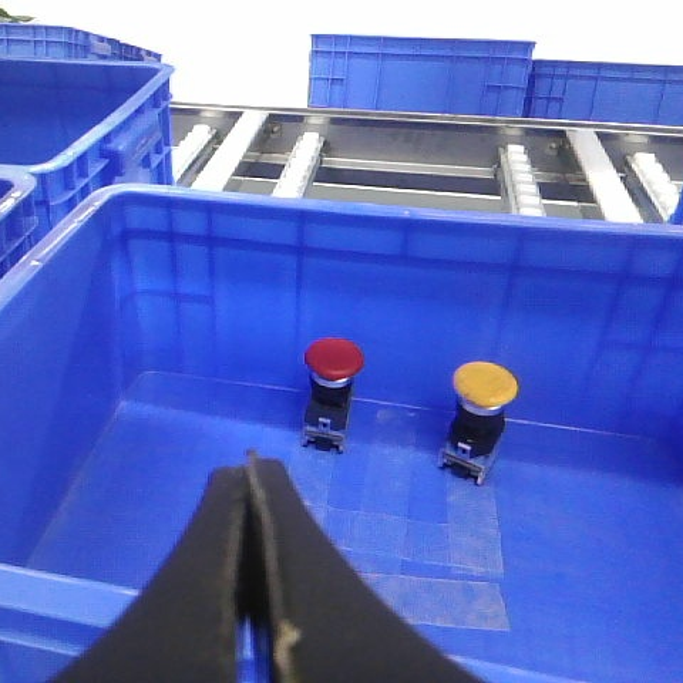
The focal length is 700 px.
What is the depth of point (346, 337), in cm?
49.1
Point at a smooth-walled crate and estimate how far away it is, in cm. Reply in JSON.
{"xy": [19, 484], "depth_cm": 38.7}
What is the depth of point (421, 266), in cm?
44.8
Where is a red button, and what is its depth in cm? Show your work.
Location: (335, 359)
Opposite edges: (305, 359), (363, 359)
Span in pixels = 363 - 305 = 58 px
Real span ≈ 3.7 cm
Depth = focal length · real span / span in pixels = 700 · 3.7 / 58 = 44.7 cm
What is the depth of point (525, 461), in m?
0.47
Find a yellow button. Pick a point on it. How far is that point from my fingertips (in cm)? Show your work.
Where the fingertips would meet: pixel (248, 516), depth ≈ 11.7 cm
Yellow button: pixel (487, 384), depth ≈ 42.2 cm
Ahead = object depth - fingertip depth = 42.2 - 11.7 = 30.5 cm
Right of the fingertips ≈ 14.6 cm
Down from the fingertips ≈ 0.3 cm
Straight-line distance = √(ahead² + right² + down²) = √(30.5² + 14.6² + 0.3²) = 33.8 cm
